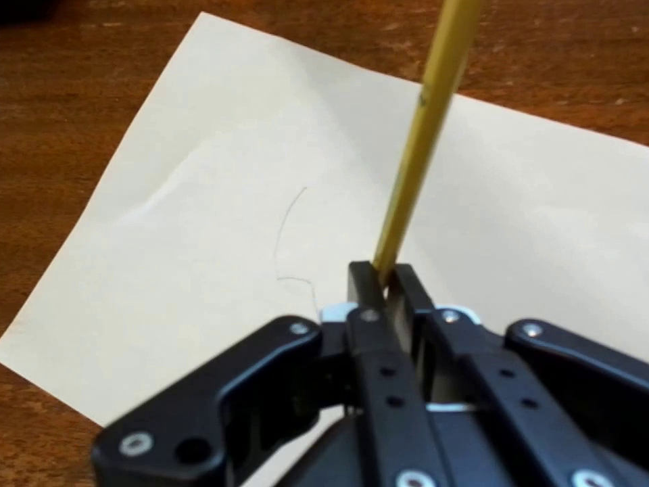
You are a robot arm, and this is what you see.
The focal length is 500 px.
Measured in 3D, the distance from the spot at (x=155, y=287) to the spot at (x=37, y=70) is seventeen centimetres.
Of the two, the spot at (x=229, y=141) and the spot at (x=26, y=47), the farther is the spot at (x=26, y=47).
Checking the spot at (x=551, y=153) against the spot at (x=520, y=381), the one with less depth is the spot at (x=520, y=381).
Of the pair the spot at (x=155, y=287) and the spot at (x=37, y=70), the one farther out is the spot at (x=37, y=70).
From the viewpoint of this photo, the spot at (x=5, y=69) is thirty centimetres away.
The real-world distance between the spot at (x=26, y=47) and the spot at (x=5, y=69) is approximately two centimetres.
